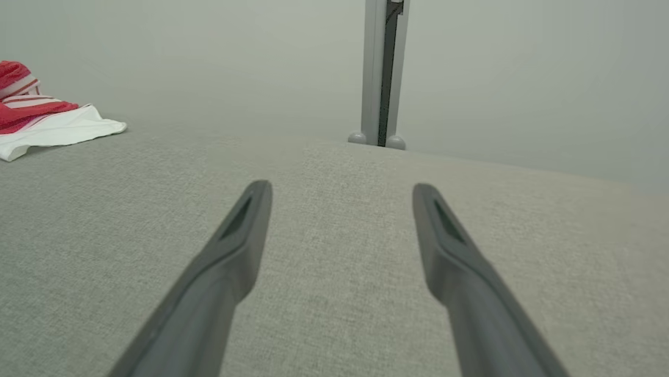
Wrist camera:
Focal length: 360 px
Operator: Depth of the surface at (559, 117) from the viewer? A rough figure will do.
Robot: 61 centimeters
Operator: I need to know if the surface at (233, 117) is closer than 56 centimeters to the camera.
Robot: no
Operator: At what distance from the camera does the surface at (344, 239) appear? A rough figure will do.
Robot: 27 centimeters
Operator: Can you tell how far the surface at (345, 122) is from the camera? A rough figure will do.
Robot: 73 centimeters
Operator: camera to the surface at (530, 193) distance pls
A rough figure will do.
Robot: 33 centimeters
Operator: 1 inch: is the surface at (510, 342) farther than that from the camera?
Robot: yes
